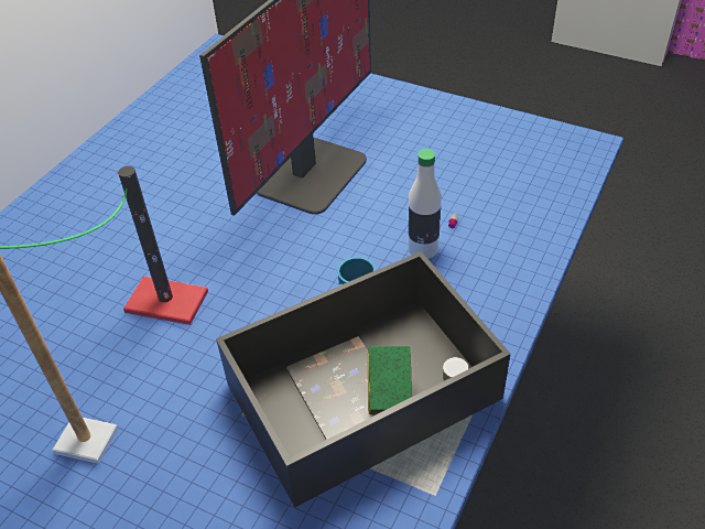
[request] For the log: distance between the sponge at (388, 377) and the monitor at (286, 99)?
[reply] About 0.58 m.
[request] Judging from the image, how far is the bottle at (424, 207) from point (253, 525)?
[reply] About 0.62 m.
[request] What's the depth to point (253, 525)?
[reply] About 1.17 m.
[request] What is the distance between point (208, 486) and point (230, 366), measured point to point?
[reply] About 0.18 m.
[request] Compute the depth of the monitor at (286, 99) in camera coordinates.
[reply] About 1.51 m.
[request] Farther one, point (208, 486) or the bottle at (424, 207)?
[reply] The bottle at (424, 207).
